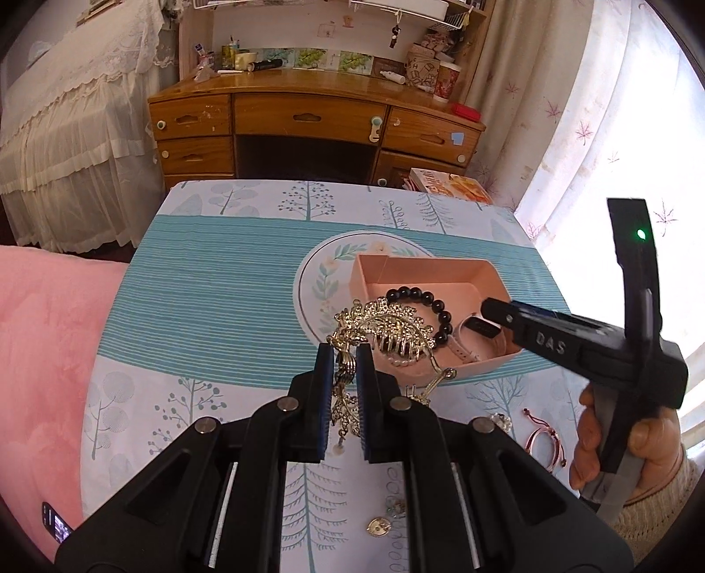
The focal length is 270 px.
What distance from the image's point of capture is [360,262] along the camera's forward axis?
26.6 cm

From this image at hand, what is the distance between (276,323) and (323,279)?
0.077 meters

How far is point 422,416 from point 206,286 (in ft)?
0.907

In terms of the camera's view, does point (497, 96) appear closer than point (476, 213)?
No

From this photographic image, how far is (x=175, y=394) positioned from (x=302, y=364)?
12.8 cm

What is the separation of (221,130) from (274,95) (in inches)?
8.62

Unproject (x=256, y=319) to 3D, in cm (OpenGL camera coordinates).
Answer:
(-9.0, -4.4, -26.3)

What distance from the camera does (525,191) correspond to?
645 millimetres

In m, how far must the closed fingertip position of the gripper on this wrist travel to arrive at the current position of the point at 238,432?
0.074

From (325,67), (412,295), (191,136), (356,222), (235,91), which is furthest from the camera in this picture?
(325,67)

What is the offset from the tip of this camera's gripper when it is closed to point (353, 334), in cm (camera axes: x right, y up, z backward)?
(0.4, 0.6, -0.1)

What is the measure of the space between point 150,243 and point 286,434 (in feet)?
1.171

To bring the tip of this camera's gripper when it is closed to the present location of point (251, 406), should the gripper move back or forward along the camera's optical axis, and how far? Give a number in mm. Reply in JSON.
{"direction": "forward", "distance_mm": 77}

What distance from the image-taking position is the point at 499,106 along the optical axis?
2.306 feet

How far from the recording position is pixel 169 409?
186 millimetres

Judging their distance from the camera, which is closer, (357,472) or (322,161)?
(357,472)

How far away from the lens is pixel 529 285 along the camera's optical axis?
35.6 centimetres

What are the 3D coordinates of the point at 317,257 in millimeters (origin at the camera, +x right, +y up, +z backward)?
(-35, 23, -327)

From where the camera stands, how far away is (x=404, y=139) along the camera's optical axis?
79.8 cm

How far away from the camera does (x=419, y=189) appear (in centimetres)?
71.3

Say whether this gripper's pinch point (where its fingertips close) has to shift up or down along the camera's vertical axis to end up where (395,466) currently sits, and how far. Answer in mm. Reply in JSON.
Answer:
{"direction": "down", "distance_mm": 129}

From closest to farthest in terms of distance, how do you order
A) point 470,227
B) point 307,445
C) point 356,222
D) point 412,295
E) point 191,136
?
point 307,445, point 412,295, point 356,222, point 470,227, point 191,136

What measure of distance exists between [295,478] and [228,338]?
14.6 centimetres

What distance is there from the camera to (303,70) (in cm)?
93.5

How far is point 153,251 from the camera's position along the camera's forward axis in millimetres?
294

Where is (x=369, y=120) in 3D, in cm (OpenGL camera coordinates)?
(7.4, 49.4, -75.1)

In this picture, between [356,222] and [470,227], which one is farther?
[470,227]
